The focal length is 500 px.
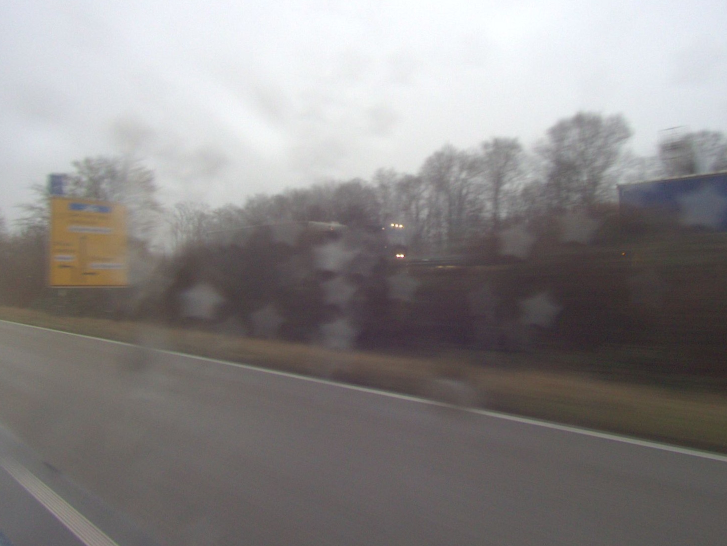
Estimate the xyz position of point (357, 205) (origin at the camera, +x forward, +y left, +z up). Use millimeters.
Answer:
(16103, 207, 2101)

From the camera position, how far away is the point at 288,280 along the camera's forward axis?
16754mm

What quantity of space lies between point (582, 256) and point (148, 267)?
1972 centimetres

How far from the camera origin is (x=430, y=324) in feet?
39.5

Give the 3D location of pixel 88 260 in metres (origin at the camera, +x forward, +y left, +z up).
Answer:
(22.00, 12.12, 0.54)

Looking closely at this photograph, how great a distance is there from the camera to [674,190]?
21.0 meters

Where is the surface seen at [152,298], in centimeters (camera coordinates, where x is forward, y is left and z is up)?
(2380, 1008, -117)

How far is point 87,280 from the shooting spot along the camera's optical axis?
863 inches

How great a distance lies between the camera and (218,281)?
721 inches

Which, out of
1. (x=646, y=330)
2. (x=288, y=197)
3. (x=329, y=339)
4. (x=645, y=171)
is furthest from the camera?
(x=645, y=171)

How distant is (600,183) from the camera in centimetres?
2298

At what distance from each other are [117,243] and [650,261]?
70.5ft

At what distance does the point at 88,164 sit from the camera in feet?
120

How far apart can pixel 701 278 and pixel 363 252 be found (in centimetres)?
867

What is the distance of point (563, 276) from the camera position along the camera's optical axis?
10.6m

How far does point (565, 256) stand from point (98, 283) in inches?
786

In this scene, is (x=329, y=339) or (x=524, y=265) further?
(x=329, y=339)

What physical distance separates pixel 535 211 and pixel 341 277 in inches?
272

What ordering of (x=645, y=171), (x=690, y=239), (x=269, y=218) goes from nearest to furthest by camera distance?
(x=690, y=239) → (x=269, y=218) → (x=645, y=171)

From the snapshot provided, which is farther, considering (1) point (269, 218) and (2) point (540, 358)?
(1) point (269, 218)

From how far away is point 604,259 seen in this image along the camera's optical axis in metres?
9.95

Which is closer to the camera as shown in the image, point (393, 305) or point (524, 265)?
point (524, 265)

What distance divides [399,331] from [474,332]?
202 cm
